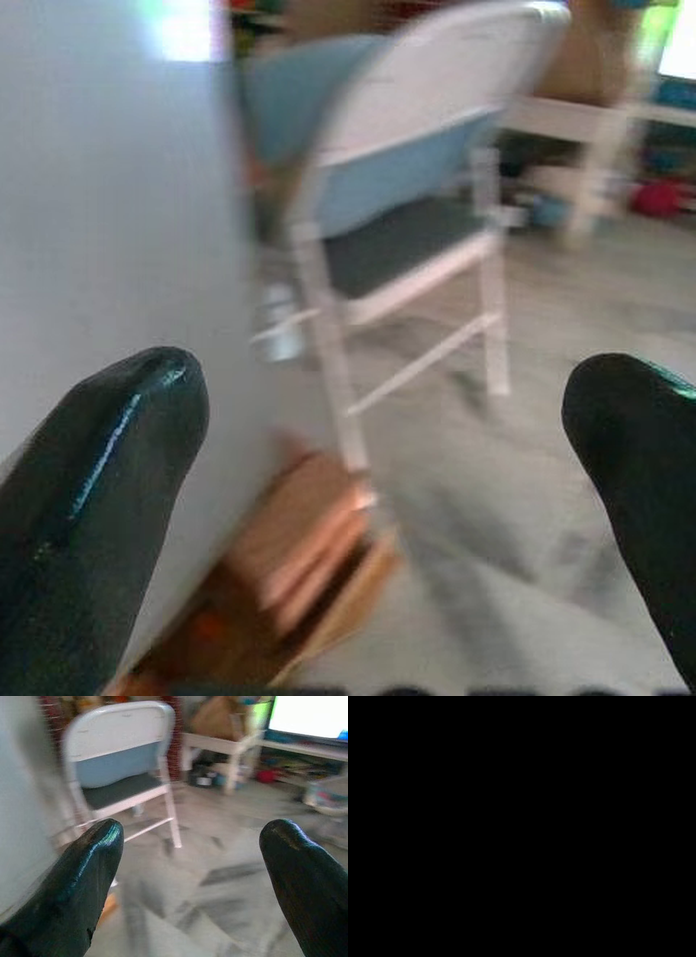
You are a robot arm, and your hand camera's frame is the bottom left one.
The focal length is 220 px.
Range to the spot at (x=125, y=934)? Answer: 849 millimeters.
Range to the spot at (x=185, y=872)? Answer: 1077 millimeters.
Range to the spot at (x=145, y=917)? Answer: 895 millimeters.
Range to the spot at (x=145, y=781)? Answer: 1000 millimeters.
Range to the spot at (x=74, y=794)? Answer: 807 millimeters.
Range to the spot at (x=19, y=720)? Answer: 875 millimeters.
